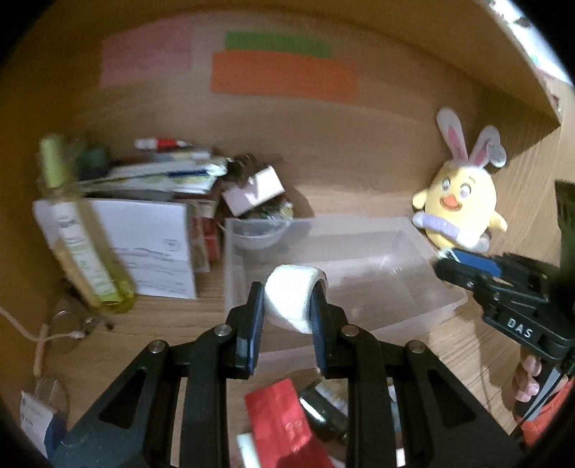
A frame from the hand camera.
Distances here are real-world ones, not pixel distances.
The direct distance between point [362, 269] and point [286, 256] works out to 5 inches.
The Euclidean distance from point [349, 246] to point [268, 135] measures 8 inches.
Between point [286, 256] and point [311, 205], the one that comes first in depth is point [286, 256].
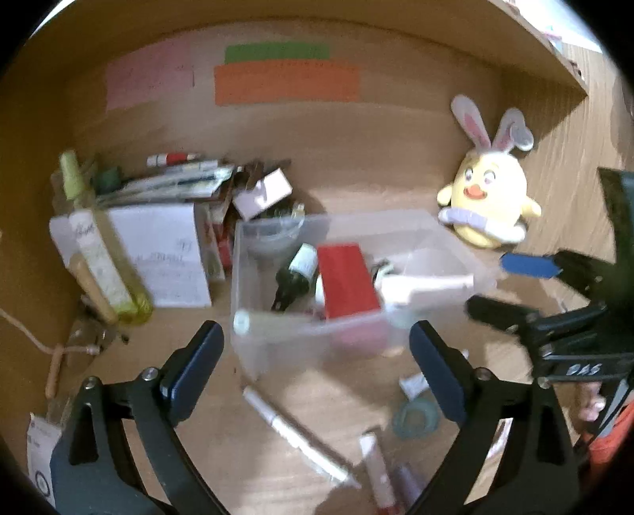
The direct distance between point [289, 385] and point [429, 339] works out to 6 inches.
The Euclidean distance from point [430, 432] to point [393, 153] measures 16 inches.
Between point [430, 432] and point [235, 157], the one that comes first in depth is point [430, 432].
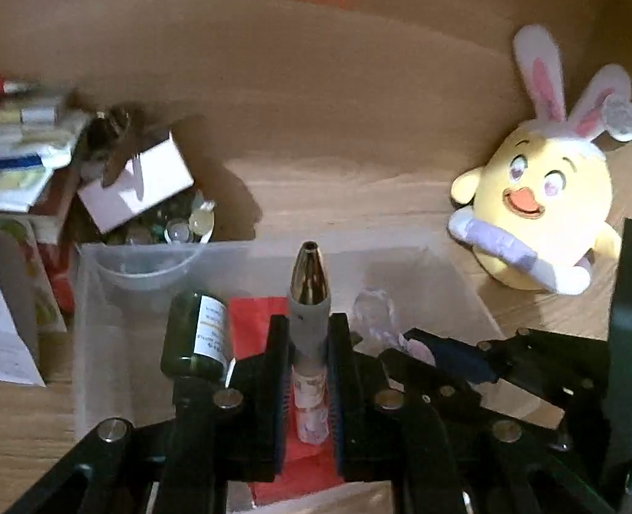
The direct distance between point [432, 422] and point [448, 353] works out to 5 inches.
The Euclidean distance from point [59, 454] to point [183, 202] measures 8 inches.
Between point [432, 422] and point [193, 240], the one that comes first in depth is point [432, 422].
